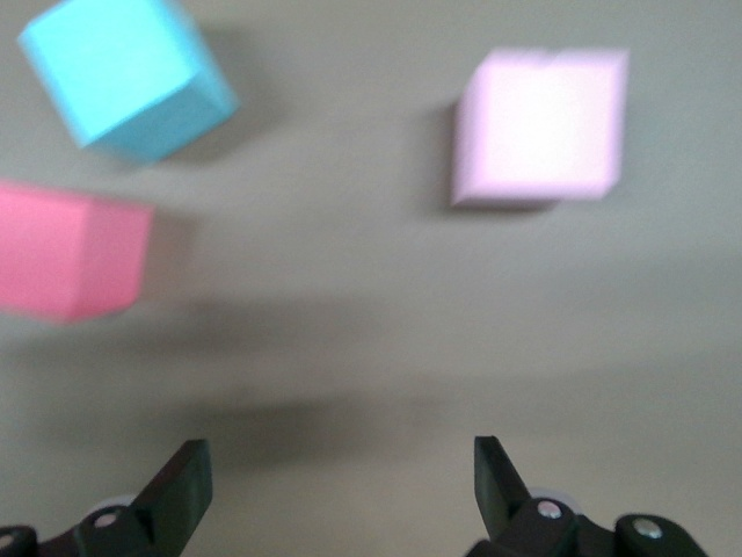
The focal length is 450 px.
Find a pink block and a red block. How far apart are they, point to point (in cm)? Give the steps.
Pink block: pixel (543, 125), depth ≈ 20.4 cm
Red block: pixel (70, 250), depth ≈ 21.2 cm
Gap across the image ≈ 22.9 cm
Depth gap = 21.2 − 20.4 = 0.8 cm
Straight-line distance = √(gap across the image² + depth gap²) = √(22.9² + 0.8²) = 22.9 cm
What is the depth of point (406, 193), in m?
0.267
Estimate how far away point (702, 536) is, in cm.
27.9
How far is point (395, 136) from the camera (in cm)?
26.4
